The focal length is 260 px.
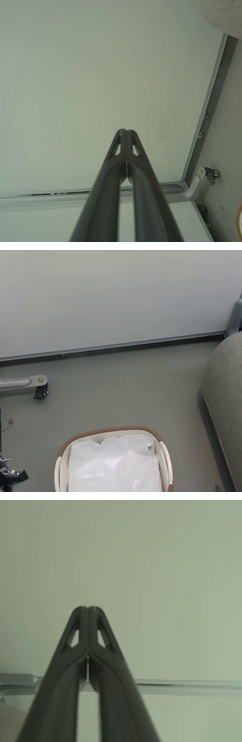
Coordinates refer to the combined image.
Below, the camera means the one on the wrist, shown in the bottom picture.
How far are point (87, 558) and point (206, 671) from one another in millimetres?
530

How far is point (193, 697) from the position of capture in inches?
35.69

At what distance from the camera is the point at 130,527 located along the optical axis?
55.2cm

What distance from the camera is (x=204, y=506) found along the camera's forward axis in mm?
528

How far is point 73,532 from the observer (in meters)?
0.553

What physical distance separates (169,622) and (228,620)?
0.147 m

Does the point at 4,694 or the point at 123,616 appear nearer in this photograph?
the point at 123,616

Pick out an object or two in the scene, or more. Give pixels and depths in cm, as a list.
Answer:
- wall [164, 525]: 55.3 cm

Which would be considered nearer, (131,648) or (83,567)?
(83,567)

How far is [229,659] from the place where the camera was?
32.31 inches

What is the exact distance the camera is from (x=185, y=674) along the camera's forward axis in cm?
87.3

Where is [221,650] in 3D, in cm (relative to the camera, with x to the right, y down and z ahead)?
(29.1, 8.5, 79.9)

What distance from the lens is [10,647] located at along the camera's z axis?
778 millimetres

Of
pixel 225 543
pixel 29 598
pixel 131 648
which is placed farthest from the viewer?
pixel 131 648

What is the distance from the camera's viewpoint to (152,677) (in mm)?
884

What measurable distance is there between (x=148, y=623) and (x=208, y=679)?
308mm

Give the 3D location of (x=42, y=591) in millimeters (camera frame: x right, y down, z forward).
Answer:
(-208, -80, 650)

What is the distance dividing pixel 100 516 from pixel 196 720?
809mm
